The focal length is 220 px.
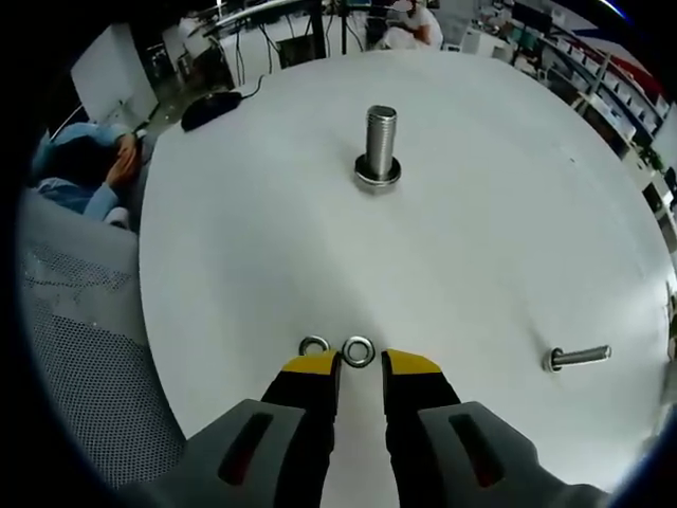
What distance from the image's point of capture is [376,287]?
0.139 meters

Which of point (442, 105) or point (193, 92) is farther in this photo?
point (193, 92)

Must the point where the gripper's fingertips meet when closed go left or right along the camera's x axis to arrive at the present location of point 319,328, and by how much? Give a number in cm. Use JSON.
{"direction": "left", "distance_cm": 3.2}

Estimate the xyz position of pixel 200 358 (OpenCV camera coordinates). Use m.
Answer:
(-0.109, 0.075, 0.118)

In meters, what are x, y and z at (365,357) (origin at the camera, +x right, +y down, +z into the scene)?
(0.007, 0.061, 0.121)

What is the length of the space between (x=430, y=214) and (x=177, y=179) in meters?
0.281

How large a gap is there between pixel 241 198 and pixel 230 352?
0.127 metres

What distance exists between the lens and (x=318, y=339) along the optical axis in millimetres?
126

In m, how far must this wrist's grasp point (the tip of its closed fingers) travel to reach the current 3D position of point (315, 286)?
0.051

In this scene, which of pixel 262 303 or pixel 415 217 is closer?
pixel 262 303

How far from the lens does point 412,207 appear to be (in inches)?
6.49

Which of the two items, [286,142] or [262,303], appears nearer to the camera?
[262,303]

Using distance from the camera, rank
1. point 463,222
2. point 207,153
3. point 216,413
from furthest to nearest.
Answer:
point 207,153, point 463,222, point 216,413

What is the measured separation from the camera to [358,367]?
118mm

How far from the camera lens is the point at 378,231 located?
157 millimetres

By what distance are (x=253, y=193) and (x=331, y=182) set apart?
0.070m

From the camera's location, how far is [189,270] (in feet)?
0.484

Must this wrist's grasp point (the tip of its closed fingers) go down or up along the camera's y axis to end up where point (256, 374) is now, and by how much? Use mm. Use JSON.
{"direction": "down", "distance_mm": 21}

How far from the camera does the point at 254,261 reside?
0.149 metres

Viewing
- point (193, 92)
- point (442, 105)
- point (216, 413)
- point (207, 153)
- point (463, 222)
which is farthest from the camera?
point (193, 92)

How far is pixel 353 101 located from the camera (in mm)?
242

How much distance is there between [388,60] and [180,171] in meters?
0.435

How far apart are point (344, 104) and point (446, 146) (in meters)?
0.138

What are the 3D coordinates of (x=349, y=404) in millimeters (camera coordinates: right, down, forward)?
(-2, 89, 109)

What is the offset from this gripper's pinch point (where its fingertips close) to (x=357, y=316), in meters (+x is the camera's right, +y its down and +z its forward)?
(-0.009, -0.016, 0.004)

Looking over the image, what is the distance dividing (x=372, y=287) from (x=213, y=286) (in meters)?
0.117

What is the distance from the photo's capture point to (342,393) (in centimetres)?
11.2
